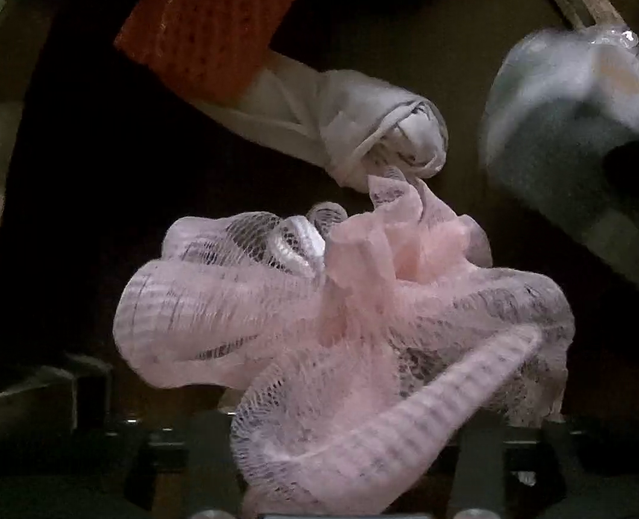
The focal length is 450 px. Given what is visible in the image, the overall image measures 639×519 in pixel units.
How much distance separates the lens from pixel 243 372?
122 millimetres

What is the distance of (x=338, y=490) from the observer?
0.272 ft

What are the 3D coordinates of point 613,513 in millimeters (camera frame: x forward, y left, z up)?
(51, -46, -39)

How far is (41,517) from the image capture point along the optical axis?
53 mm

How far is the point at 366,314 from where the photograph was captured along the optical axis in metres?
0.114

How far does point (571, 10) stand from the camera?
0.589 ft

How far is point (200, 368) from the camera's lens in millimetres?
123

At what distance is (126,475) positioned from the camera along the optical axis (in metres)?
0.072

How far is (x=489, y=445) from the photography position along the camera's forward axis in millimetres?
81

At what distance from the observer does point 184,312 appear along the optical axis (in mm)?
121
